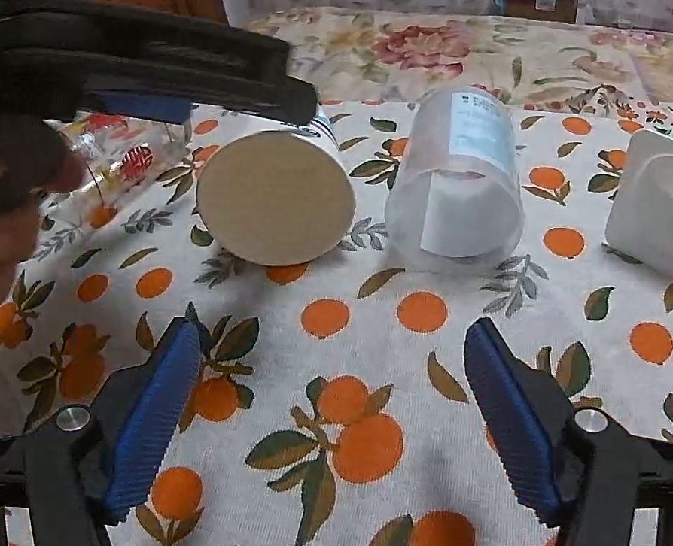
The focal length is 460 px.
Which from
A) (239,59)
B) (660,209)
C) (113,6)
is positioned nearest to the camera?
(113,6)

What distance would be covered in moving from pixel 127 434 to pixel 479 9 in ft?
7.026

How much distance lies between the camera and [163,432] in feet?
0.288

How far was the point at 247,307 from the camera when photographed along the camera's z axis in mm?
212

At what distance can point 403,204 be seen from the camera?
19.2 centimetres

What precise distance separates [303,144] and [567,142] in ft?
0.591

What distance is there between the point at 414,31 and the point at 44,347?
1.214 m

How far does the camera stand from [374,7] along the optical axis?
1.876 meters

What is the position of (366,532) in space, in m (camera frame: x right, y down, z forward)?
(0.010, 0.086, 0.136)

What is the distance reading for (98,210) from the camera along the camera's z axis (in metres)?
0.290

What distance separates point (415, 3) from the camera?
1807mm

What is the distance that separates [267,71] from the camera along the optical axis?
126 mm

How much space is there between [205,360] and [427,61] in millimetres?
1010

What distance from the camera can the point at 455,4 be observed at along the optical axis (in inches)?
69.00

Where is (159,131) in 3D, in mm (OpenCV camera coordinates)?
(-120, -93, 286)

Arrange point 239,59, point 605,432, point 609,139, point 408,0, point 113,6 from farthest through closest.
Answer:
point 408,0 > point 609,139 > point 239,59 > point 113,6 > point 605,432

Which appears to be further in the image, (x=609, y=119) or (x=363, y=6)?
(x=363, y=6)

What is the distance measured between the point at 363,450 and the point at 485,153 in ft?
0.405

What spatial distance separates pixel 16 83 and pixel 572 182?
26.0 centimetres

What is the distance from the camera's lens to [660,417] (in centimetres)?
13.8

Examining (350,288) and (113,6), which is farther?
(350,288)

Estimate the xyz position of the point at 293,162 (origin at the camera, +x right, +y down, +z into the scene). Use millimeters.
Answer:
(-18, -46, 189)

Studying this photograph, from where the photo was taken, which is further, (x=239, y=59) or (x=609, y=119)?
(x=609, y=119)
